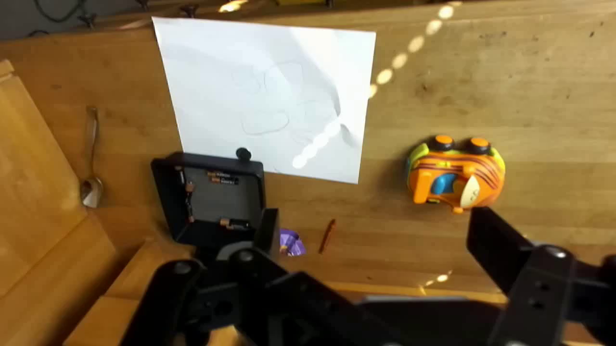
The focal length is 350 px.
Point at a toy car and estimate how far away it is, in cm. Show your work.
Location: (456, 177)
Edge pixels: (407, 170), (503, 178)
Span in the image = √((503 - 407)² + (178 - 170)²) = 96 px
Physical span ≈ 11.6 cm
Depth = focal length · physical span / span in the image = 350 · 11.6 / 96 = 42.3 cm
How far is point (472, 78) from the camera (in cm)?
42.0
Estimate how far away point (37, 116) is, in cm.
56.5
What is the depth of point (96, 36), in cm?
47.4
